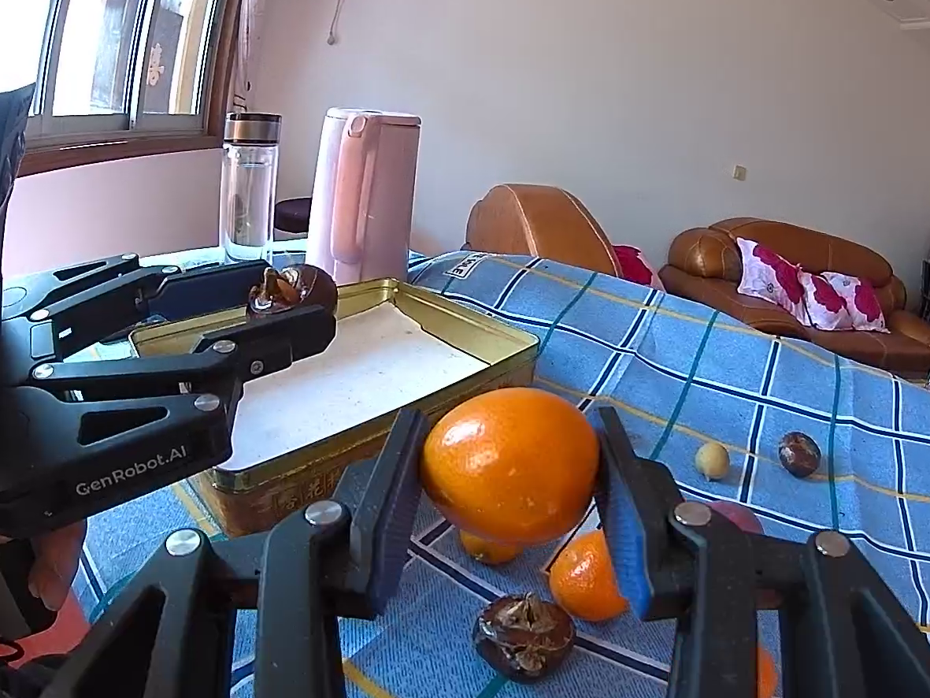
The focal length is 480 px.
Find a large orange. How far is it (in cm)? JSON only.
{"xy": [508, 465], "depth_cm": 9.0}
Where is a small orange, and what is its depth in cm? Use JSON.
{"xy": [583, 575], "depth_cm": 18.9}
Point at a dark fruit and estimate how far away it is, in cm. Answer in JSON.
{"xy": [521, 636], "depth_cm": 16.1}
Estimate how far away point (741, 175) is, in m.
2.74
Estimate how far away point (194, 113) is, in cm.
183.4
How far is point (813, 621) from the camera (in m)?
0.05
